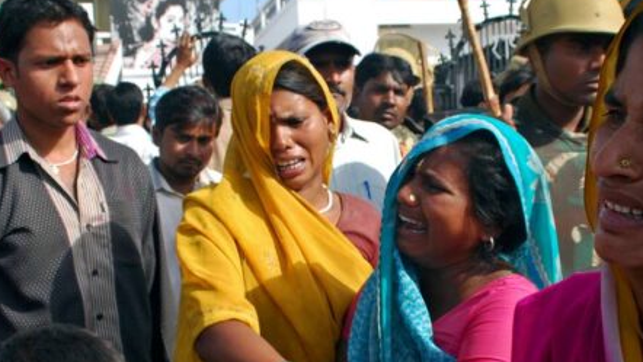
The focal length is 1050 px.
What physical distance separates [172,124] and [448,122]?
2.07 meters

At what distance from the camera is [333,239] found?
2913 mm

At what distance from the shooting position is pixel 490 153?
2484 millimetres

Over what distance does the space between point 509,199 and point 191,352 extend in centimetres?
93

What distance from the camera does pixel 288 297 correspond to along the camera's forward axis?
278cm

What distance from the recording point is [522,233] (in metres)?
2.49

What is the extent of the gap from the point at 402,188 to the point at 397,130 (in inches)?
124

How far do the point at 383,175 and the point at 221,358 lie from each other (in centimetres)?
159

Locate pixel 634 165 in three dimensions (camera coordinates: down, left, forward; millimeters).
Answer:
(-24, -461, 1527)

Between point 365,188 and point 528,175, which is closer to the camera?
point 528,175

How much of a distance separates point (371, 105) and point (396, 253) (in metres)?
3.14

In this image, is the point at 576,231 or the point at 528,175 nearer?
the point at 528,175

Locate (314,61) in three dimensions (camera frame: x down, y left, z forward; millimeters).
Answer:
(-523, 27, 4662)

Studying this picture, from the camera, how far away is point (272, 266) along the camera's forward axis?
2.85 m

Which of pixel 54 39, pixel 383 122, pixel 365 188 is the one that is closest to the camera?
pixel 54 39

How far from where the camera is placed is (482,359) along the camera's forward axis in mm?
2174

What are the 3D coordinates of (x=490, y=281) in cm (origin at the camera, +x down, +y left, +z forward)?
(23, -39, 243)

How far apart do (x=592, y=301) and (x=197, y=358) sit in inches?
52.5

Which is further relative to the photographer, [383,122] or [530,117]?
[383,122]

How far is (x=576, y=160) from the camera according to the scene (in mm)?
3467

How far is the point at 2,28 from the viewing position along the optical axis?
3.27m

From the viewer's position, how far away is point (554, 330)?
68.9 inches

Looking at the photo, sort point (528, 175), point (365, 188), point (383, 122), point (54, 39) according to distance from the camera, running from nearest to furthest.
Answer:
point (528, 175) < point (54, 39) < point (365, 188) < point (383, 122)
